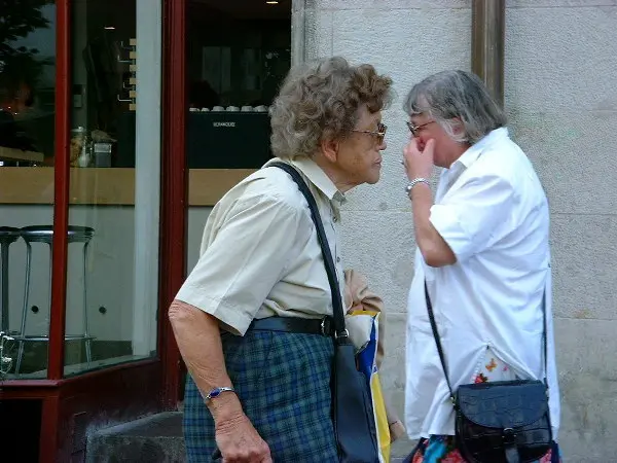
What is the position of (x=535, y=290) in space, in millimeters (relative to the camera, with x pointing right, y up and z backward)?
(621, -162, -2969)

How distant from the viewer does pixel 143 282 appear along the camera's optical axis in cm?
613

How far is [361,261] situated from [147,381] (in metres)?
1.42

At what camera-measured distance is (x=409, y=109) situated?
3213mm

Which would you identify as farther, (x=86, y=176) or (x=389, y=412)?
(x=86, y=176)

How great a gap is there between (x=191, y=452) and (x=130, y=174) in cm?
345

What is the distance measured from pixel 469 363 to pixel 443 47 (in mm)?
2962

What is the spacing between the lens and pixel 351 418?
2824mm

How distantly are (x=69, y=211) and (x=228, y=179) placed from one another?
4.41 ft

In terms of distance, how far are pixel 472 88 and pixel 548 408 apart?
3.03ft

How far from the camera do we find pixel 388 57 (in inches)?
220

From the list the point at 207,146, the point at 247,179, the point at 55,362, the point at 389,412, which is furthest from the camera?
the point at 207,146

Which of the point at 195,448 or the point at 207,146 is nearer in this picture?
the point at 195,448

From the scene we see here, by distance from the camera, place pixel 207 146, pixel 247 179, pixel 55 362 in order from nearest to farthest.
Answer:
pixel 247 179
pixel 55 362
pixel 207 146

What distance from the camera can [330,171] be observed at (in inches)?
119

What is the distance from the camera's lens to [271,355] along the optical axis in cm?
273

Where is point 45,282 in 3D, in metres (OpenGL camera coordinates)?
(-1.35, -0.26, -5.55)

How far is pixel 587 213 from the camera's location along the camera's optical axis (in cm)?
549

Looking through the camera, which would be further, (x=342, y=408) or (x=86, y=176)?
(x=86, y=176)

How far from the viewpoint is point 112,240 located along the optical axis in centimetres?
601

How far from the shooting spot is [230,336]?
2.75m

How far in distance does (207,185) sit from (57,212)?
126 centimetres

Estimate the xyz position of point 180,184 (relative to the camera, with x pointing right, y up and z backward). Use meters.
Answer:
(-0.73, 0.27, -6.18)
